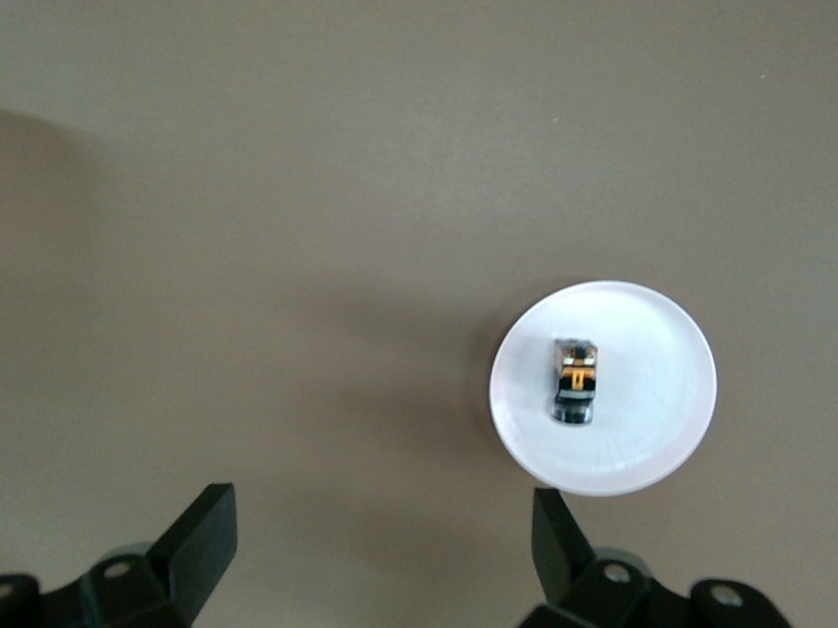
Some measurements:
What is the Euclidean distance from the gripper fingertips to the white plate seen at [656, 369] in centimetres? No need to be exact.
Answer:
about 35 centimeters
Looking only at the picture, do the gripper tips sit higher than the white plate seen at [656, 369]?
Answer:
no
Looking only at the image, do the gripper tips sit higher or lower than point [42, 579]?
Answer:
higher
